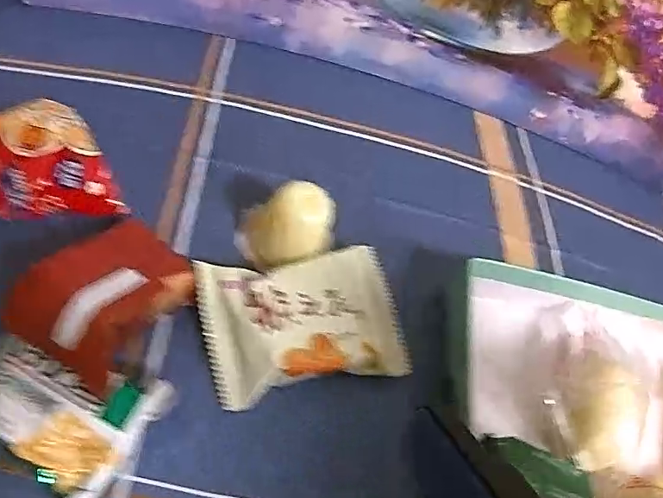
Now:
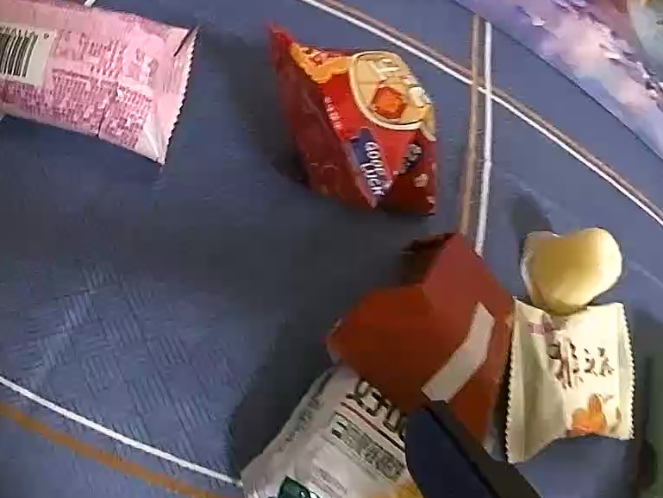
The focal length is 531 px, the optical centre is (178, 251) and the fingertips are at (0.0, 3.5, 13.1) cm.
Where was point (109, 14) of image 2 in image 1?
out of view
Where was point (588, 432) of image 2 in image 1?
[323, 371]
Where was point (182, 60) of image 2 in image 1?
out of view
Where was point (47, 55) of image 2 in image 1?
out of view
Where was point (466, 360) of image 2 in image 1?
[82, 312]
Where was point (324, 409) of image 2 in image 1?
out of view
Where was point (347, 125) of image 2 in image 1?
[6, 163]
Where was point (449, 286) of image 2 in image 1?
[82, 260]
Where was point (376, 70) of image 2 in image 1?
[21, 115]
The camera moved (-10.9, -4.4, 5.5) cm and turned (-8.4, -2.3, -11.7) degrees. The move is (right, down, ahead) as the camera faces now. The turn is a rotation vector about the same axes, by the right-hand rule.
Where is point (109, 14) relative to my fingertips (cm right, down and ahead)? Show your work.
Same point in image 1: out of view, so can't triangulate
Depth by eye: about 17.5 cm
Right of the camera: about -2.4 cm
Down from the camera: about -8.5 cm
Offset = (right, down, depth) - fingertips = (-2.4, -8.5, 17.5) - (0.0, 3.5, 13.1) = (-2.4, -12.0, 4.4) cm
Between the fingers? no
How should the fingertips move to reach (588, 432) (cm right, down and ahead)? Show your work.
Same point in image 1: (323, 371)
Lens distortion: too large to triangulate
Depth by eye: about 15.8 cm
Right of the camera: about 16.6 cm
Down from the camera: about 7.3 cm
Offset = (right, down, depth) - fingertips = (16.6, 7.3, 15.8) - (0.0, 3.5, 13.1) = (16.6, 3.8, 2.7) cm
Between the fingers? no
